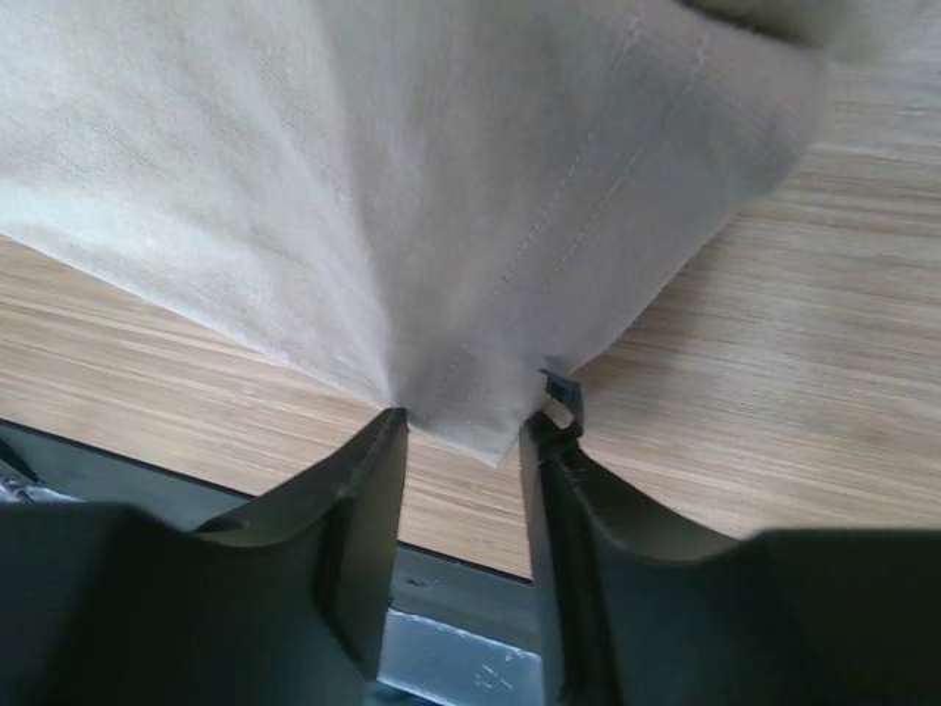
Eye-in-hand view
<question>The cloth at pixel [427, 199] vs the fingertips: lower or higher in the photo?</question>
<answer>higher</answer>
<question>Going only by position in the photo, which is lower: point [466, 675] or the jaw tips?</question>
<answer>point [466, 675]</answer>
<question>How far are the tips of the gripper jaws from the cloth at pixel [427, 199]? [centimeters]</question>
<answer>6.7 centimeters</answer>
